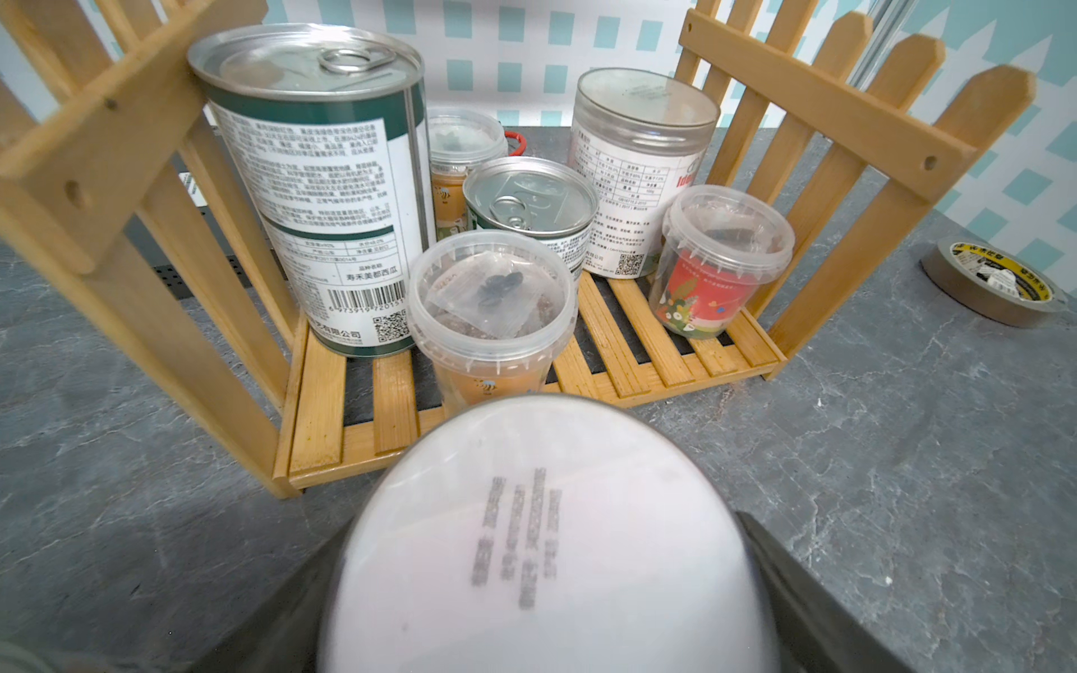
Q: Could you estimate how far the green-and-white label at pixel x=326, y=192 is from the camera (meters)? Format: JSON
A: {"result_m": 0.132}
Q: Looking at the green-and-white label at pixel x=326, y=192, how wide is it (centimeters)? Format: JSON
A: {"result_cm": 6.2}
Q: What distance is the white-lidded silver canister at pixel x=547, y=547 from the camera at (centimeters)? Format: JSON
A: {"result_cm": 7.1}
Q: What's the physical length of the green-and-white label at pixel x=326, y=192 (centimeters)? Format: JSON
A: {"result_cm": 10.0}
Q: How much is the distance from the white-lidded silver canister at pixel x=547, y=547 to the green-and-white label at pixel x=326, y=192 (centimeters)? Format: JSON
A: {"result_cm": 12.9}
